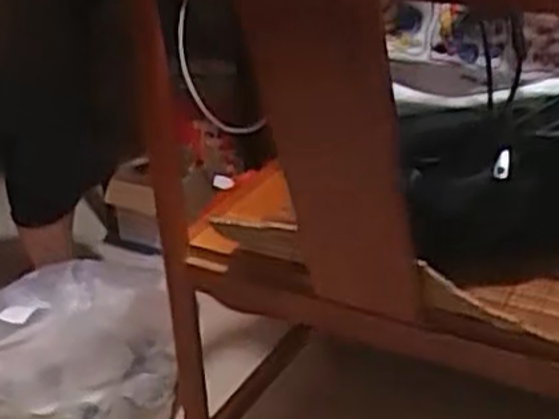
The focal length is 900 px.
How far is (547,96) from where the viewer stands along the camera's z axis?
885 millimetres

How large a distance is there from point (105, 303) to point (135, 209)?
64.0cm

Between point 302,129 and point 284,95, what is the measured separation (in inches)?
3.61

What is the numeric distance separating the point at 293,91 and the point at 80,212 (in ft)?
3.208

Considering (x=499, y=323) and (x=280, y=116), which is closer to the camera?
(x=499, y=323)

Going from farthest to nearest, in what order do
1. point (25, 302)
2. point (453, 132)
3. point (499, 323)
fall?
point (25, 302) → point (453, 132) → point (499, 323)

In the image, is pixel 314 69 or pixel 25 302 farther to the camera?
pixel 25 302

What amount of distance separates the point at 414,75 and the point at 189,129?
993mm

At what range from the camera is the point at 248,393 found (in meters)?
1.425

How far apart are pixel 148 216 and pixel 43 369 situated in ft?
2.156

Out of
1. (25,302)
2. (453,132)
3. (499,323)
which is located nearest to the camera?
(499,323)

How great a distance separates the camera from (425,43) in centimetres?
90.9

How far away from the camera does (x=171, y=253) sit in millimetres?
1054

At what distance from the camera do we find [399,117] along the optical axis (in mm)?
947

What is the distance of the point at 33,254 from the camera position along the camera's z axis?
6.138 ft

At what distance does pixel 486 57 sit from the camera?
899 millimetres

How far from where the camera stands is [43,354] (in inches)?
49.71

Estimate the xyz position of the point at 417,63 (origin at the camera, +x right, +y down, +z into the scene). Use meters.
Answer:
(0.139, -0.148, 0.926)

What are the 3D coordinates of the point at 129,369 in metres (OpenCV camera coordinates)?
(-0.222, 0.237, 1.315)

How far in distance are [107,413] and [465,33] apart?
752mm

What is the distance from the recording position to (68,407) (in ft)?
4.144

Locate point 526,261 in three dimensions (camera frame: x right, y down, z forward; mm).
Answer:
(257, 55, 953)

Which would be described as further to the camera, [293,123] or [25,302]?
[25,302]
